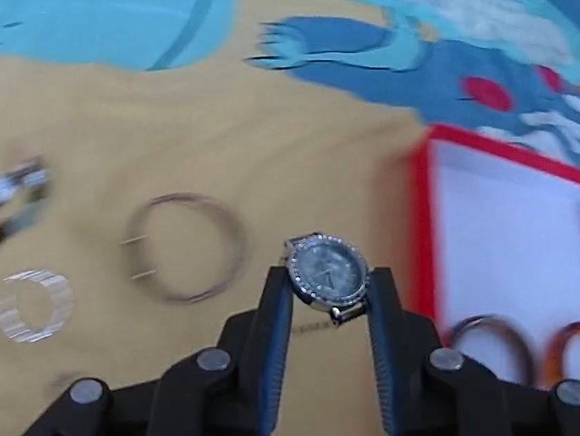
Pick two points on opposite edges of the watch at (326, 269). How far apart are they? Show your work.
Actual span ≈ 2.7 cm
Endpoints: (313, 233), (347, 321)
Span in pixels = √((347 − 313)² + (321 − 233)²) = 94 px
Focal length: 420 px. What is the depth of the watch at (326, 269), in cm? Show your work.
Distance from the camera = focal length × actual span / span in pixels = 420 × 2.7 / 94 = 12.1 cm
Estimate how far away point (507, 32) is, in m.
0.55
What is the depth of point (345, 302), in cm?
10.8
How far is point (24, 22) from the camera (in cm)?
30.2
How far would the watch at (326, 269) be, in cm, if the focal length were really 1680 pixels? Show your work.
Distance from the camera = focal length × actual span / span in pixels = 1680 × 2.7 / 94 = 48.3 cm
